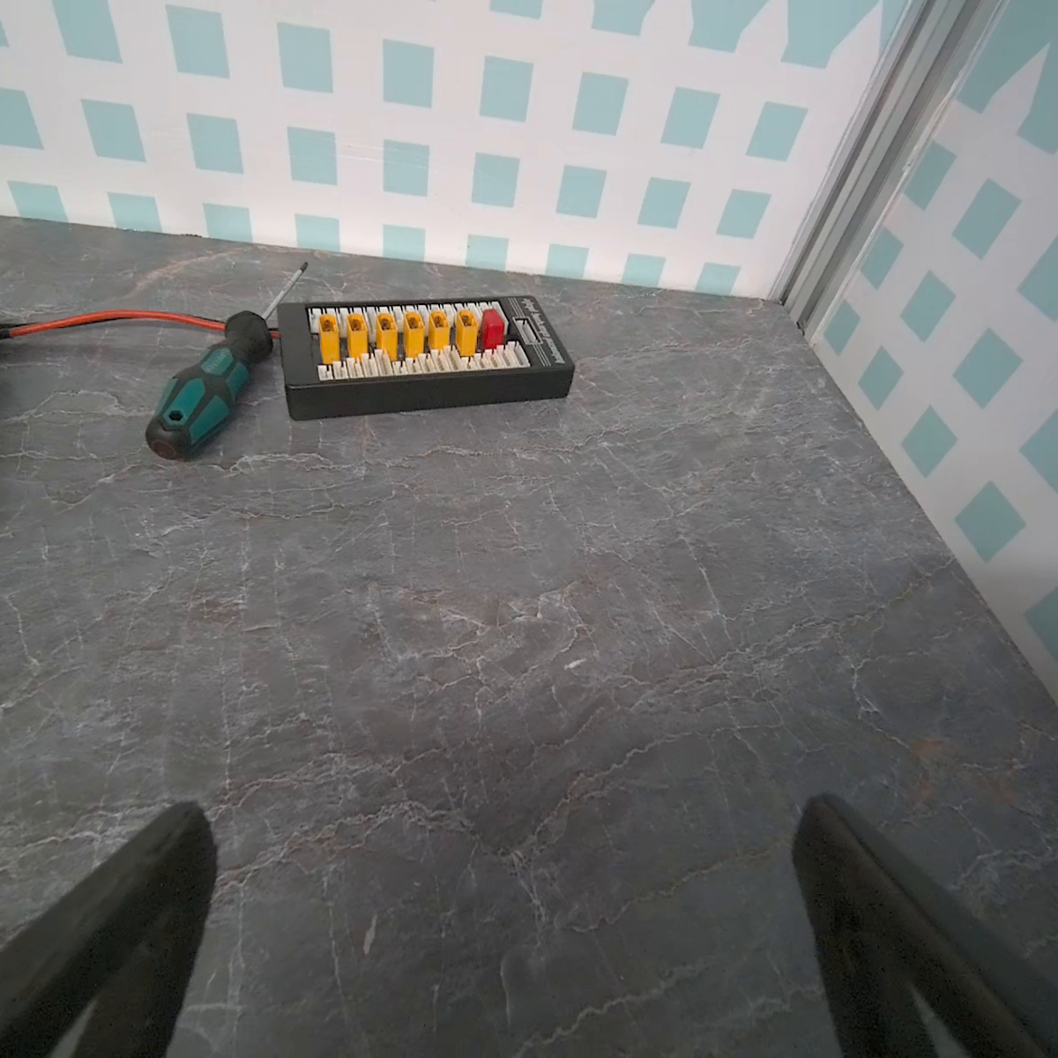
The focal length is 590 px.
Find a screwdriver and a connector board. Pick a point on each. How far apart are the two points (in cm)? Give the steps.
Screwdriver: at (202, 391), depth ≈ 25.2 cm
Connector board: at (472, 350), depth ≈ 31.6 cm
Offset in the image plane ≈ 11.6 cm
Depth offset = 31.6 − 25.2 = 6.4 cm
Straight-line distance = √(offset in the image plane² + depth offset²) = √(11.6² + 6.4²) = 13.2 cm
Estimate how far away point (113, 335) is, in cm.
30.6
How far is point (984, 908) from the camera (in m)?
0.183
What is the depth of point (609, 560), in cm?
25.5
